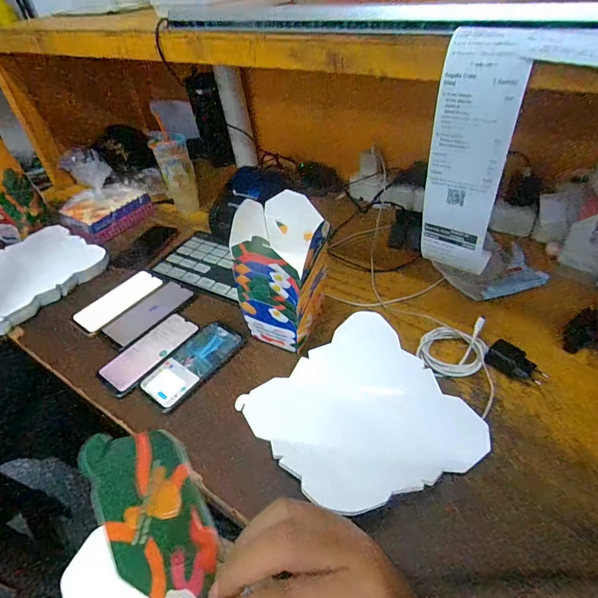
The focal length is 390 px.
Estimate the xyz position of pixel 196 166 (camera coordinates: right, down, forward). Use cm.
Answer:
(-29.7, -38.5, 113.4)

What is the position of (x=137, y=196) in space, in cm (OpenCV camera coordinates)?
(-39.3, -25.0, 94.9)

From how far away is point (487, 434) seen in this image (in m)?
0.48

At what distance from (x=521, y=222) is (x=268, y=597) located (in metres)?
0.82

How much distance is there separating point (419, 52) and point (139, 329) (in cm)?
57.7

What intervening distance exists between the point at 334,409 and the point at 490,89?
418mm

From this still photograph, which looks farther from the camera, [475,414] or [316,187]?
[316,187]

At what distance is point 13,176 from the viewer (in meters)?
0.85

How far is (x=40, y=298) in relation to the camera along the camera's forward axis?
2.425 ft

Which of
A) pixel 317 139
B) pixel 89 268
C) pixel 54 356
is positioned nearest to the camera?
pixel 54 356

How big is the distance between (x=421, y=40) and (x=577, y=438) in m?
0.50

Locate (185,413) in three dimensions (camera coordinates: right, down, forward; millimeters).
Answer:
(-163, 164, 559)

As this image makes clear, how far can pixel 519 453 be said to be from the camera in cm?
49.1

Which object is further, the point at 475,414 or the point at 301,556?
the point at 475,414

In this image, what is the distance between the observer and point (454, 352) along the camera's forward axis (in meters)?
0.58

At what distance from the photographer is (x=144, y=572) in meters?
0.20

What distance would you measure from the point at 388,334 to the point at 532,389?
20.7 cm

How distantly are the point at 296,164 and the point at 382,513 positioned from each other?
0.86 meters

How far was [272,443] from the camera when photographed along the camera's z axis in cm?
50.1

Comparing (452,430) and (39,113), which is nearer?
(452,430)

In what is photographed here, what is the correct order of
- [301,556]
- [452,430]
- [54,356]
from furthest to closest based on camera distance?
1. [54,356]
2. [452,430]
3. [301,556]

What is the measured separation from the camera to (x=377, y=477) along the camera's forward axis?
1.492 feet

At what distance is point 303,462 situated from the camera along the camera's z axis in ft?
1.55
